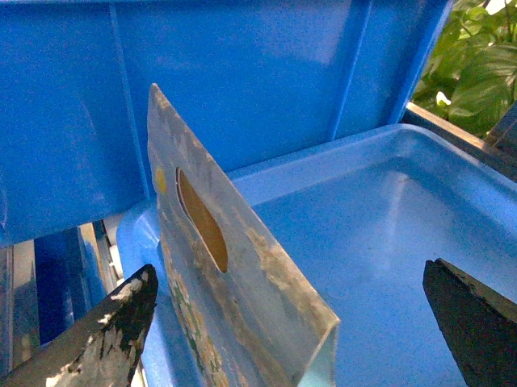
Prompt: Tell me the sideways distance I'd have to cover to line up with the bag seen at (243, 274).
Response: Left: 15 mm

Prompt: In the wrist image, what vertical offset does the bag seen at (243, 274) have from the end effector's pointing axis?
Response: Up: 8 mm

